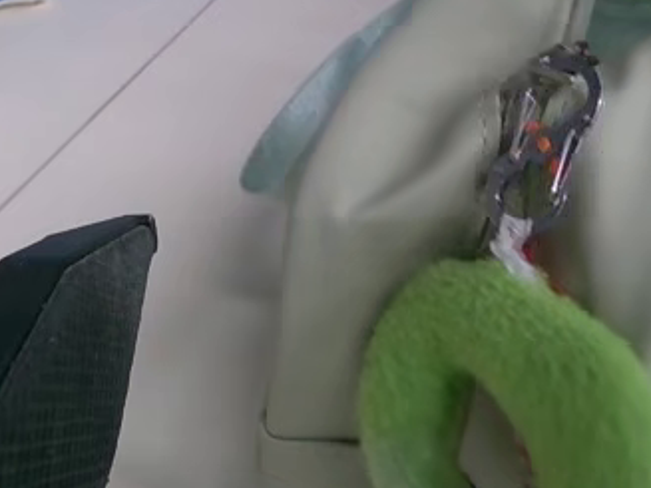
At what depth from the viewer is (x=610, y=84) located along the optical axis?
150 mm

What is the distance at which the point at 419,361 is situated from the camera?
0.448 feet

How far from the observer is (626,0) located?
0.201 metres

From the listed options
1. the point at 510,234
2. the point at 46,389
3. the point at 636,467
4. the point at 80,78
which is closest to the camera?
the point at 46,389

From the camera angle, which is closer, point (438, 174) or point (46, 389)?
point (46, 389)

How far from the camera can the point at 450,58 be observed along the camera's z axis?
16.9 centimetres

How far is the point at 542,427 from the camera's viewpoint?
0.365 feet

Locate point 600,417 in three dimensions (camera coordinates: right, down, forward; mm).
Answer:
(37, 23, 105)

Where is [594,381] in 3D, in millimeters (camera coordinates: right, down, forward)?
(37, 19, 107)

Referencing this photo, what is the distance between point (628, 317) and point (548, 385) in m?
0.029

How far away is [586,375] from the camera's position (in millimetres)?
108

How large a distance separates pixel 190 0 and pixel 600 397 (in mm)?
419

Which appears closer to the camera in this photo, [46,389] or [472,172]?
[46,389]

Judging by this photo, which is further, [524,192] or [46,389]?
[524,192]

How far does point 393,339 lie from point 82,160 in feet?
0.893

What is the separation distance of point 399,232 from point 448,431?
1.47 inches

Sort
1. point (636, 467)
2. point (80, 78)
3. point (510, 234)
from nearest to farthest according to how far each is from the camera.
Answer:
point (636, 467)
point (510, 234)
point (80, 78)

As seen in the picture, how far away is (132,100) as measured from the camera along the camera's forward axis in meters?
0.407

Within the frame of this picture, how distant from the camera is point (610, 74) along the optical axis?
0.153 meters

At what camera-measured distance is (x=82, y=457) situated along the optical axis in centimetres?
7.7

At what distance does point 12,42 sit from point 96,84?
2.72 inches

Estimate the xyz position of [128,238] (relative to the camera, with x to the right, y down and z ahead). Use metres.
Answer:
(-0.023, -0.001, 0.093)
